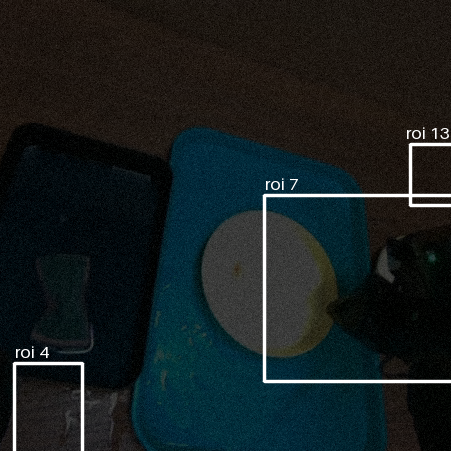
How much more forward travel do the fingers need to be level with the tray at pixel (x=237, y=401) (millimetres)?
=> The axial distance from the jaws to the tray at pixel (x=237, y=401) is 246 mm.
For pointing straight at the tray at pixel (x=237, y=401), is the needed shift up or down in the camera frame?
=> For pointing at the tray at pixel (x=237, y=401), the required shift in the wrist image is down.
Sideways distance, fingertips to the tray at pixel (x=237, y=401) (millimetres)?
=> The horizontal offset in the image from the tool tip to the tray at pixel (x=237, y=401) is 27 mm right.
